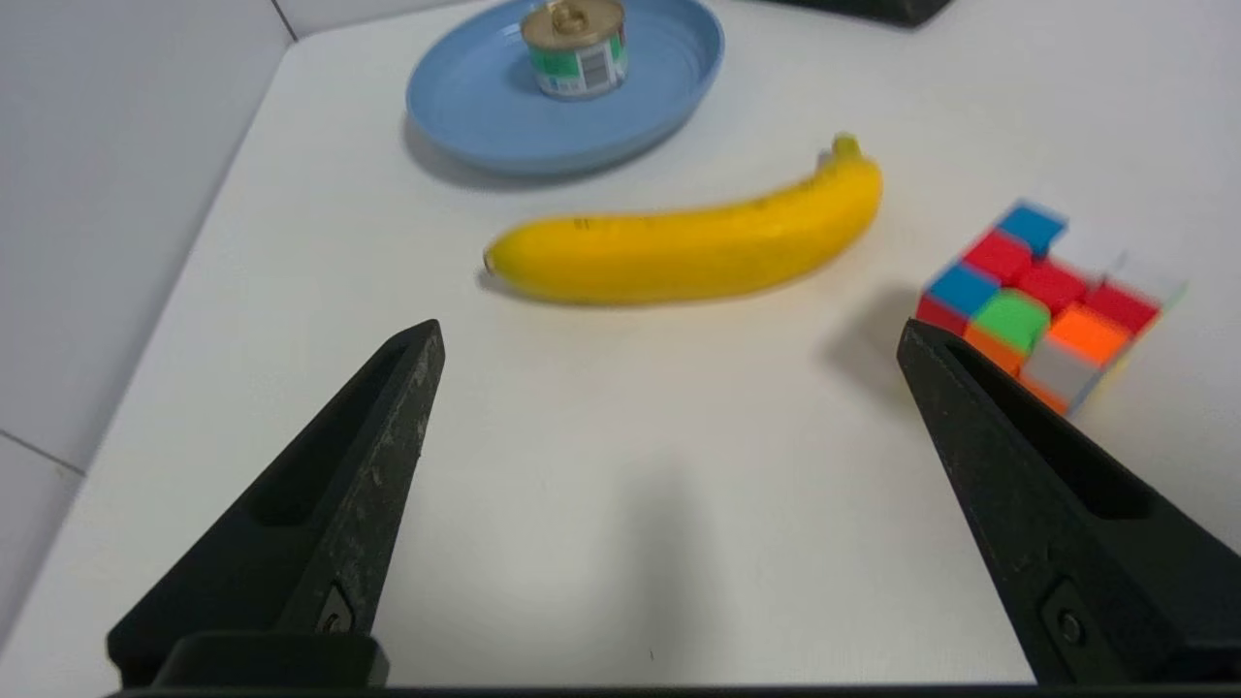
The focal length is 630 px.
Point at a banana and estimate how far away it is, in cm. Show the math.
Pixel: (725, 250)
Edge pixels: (519, 291), (881, 189)
Size in the image = √((881 - 519)² + (291 - 189)²) = 376 px
Real size ≈ 17.0 cm
Depth = focal length · real size / size in the image = 630 · 17.0 / 376 = 28.5 cm
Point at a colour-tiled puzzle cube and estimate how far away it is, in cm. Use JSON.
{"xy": [1053, 316], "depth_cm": 19.4}
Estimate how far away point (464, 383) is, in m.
0.28
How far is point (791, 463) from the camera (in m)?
0.24
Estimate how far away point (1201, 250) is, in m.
0.27
